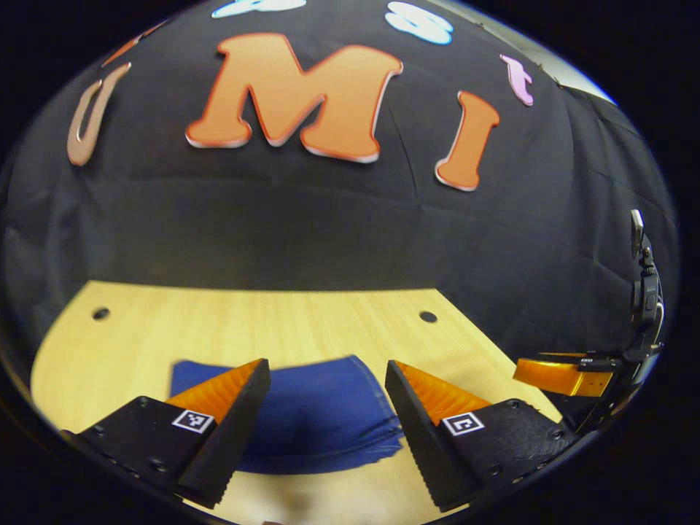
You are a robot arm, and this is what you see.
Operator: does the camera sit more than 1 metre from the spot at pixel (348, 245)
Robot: No.
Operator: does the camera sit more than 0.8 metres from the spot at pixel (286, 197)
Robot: No.
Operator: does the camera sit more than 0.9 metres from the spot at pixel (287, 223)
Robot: No.
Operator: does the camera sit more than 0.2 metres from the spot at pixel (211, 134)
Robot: Yes.
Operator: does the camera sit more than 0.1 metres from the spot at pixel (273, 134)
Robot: Yes.
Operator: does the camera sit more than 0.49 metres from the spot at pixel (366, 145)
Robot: No.
